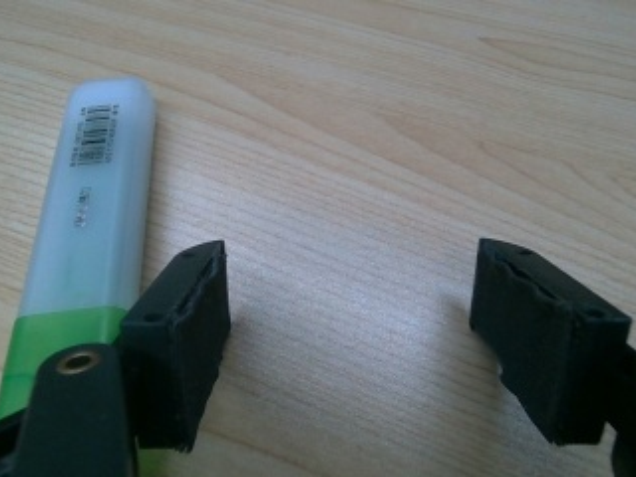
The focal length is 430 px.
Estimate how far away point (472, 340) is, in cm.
10.4
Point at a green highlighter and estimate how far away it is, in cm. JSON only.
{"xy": [84, 273], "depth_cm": 9.6}
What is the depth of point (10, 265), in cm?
11.5
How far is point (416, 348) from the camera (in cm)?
10.3
